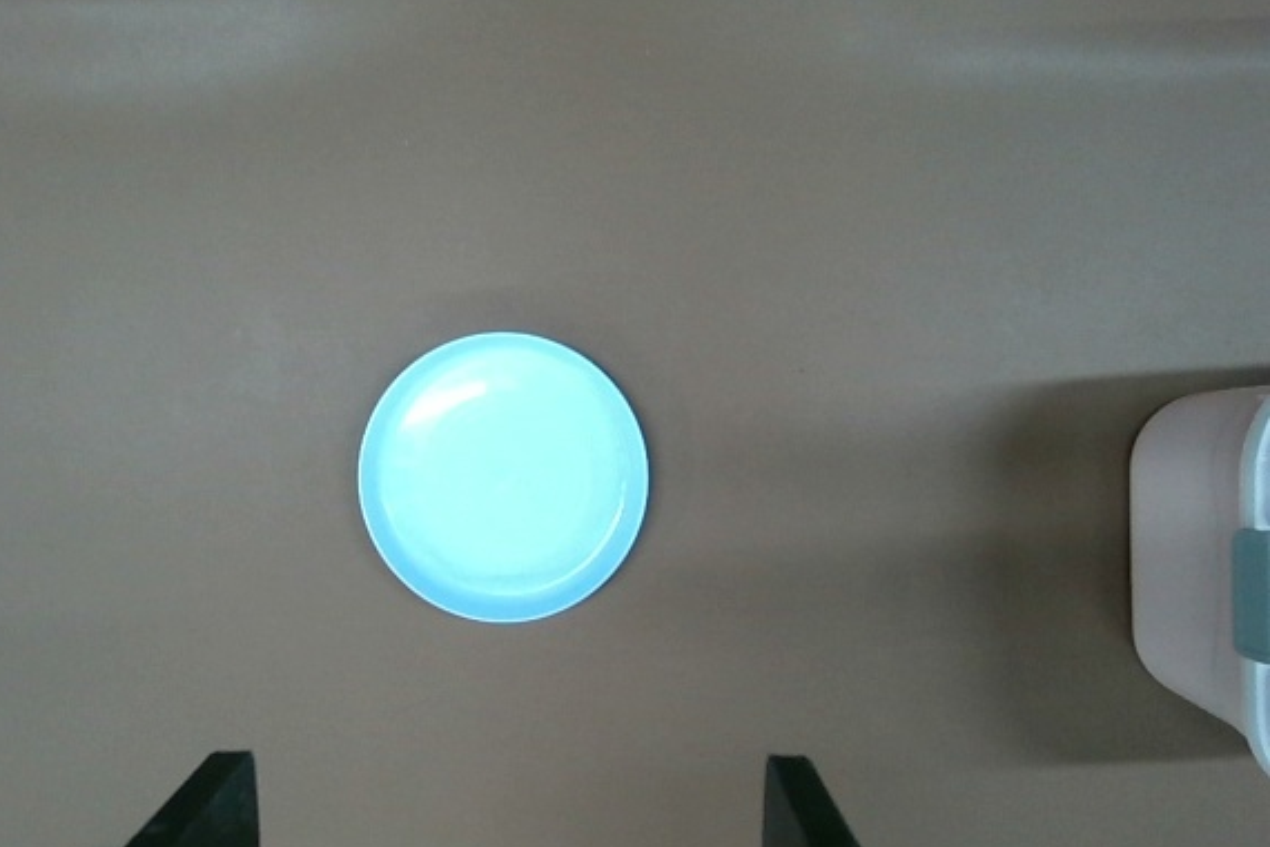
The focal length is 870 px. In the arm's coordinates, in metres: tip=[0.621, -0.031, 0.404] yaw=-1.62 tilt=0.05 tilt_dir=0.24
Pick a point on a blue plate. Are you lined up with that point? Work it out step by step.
Blue plate: at (504, 473)
Spot straight below the gripper: (559, 549)
Offset right in the image ≈ -0.035 m
Offset up in the image ≈ 0.050 m
Image right, in the arm's axes = (cos(yaw), sin(yaw)) = (cos(-1.62), sin(-1.62)) = (-0.049, -0.999)
Image up, in the arm's axes = (-sin(yaw), cos(yaw)) = (0.999, -0.049)
Move = offset right * image right + offset up * image up = -0.035 * (-0.049, -0.999) + 0.050 * (0.999, -0.049) = (0.052, 0.033) m
Goal = tip + move = (0.621, -0.031) + (0.052, 0.033) = (0.673, 0.002) m
Distance to move = sqrt(0.052^2 + 0.033^2) = 0.062 m
Lined up (within 0.02 m)? 0.062 >= 0.02, so no
